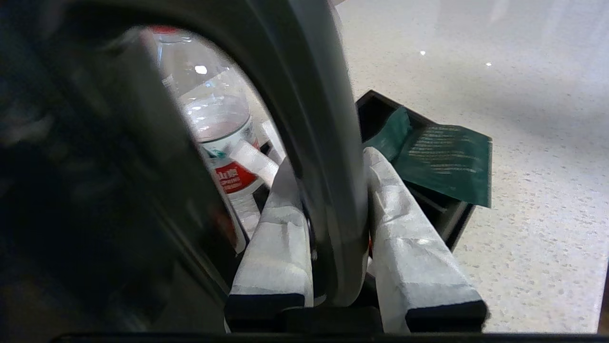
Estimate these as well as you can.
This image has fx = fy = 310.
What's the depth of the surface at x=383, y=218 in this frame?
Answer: It's roughly 3.5 in from the lens.
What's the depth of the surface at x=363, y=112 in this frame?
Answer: It's roughly 11.1 in from the lens.
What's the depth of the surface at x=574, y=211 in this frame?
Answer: It's roughly 10.8 in from the lens.
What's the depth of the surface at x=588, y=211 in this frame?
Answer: It's roughly 10.7 in from the lens.
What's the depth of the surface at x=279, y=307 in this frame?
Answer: It's roughly 2.7 in from the lens.
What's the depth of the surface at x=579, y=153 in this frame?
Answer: It's roughly 12.6 in from the lens.
